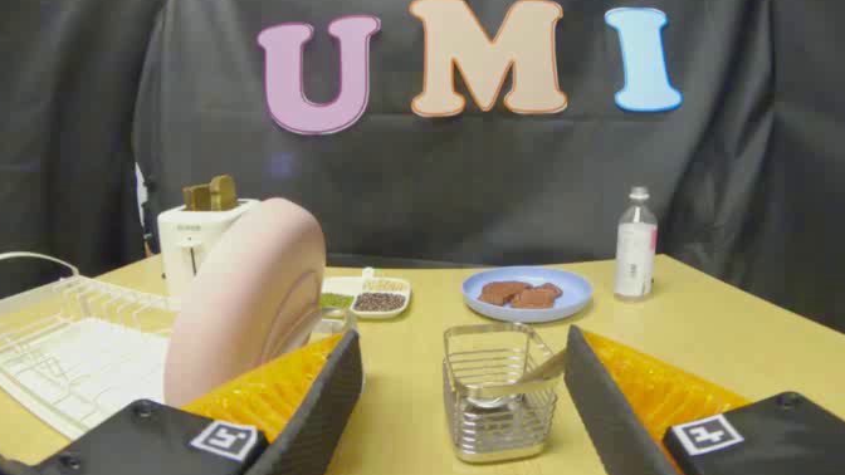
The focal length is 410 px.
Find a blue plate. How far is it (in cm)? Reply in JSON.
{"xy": [521, 273], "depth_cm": 72.0}
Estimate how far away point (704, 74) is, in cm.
93.5
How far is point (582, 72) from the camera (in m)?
0.963
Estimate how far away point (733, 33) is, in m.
0.909
